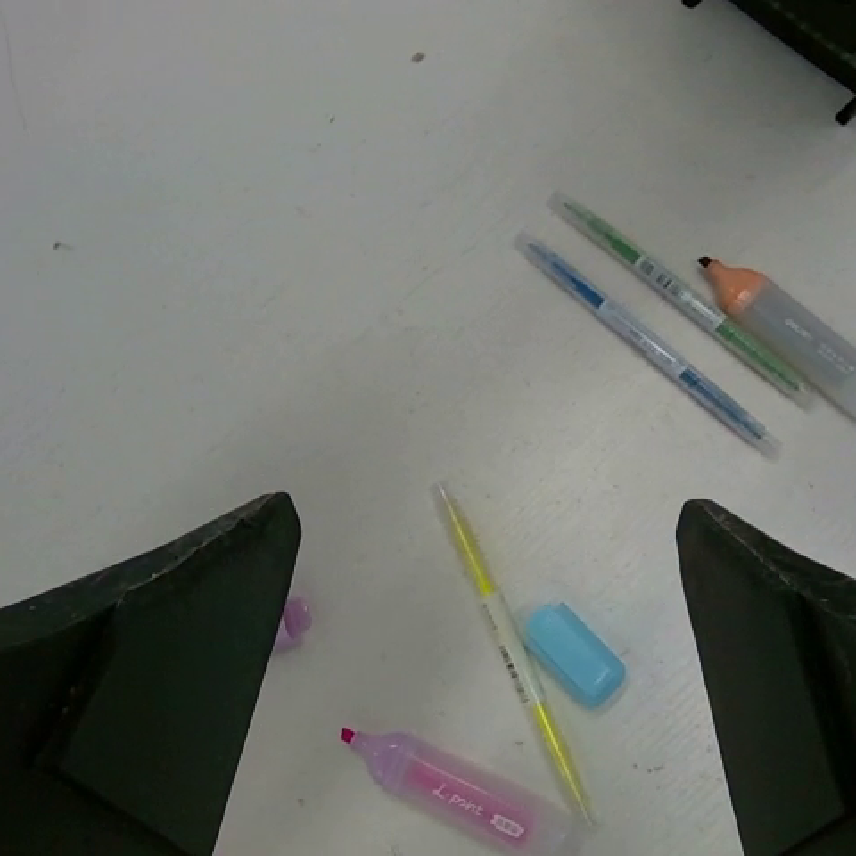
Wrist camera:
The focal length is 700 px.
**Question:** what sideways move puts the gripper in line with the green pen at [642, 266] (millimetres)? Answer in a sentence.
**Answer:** The off-center distance of the green pen at [642, 266] from the gripper centerline is 66 millimetres right.

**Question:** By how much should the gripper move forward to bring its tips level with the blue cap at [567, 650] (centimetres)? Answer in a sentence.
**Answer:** The approach depth from the fingertips to the blue cap at [567, 650] is about 3.1 centimetres.

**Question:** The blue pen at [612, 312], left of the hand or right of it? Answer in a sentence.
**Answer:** For alignment with the blue pen at [612, 312], the direction of travel is right.

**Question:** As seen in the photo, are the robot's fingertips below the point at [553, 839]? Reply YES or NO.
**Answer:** NO.

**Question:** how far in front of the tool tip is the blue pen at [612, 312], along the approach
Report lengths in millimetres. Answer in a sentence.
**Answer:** In the pointing direction, the distance still to close between the jaws and the blue pen at [612, 312] is 163 millimetres.

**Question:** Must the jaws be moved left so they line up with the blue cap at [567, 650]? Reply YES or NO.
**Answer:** NO

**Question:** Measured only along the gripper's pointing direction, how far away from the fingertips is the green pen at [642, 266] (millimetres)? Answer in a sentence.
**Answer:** Only counting the approach direction, the green pen at [642, 266] is forward of the fingertip plane by 185 millimetres.

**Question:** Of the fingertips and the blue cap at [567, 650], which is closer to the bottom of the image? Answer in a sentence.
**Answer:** The blue cap at [567, 650] is closer to the bottom edge than the fingertips.

